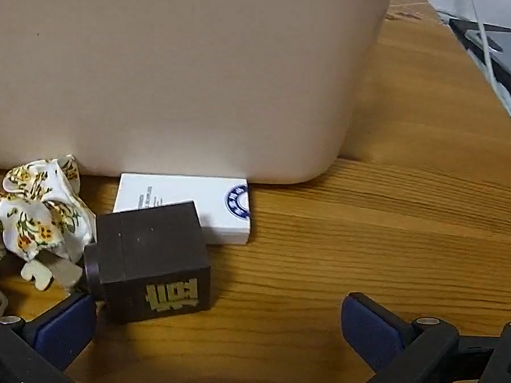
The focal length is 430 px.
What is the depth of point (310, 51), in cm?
14.7
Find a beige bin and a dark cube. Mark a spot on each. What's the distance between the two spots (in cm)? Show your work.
Beige bin: at (134, 34), depth: about 14.2 cm
Dark cube: at (146, 260), depth: about 14.6 cm
Gap in the image plane: about 8.0 cm
Depth gap = 14.6 - 14.2 = 0.4 cm
Total distance = sqrt(gap in the image plane^2 + depth gap^2) = sqrt(8.0^2 + 0.4^2) = 8.0 cm
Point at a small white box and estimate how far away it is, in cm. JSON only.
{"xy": [222, 198], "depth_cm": 19.1}
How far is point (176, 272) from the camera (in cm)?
14.4
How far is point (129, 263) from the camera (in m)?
0.145
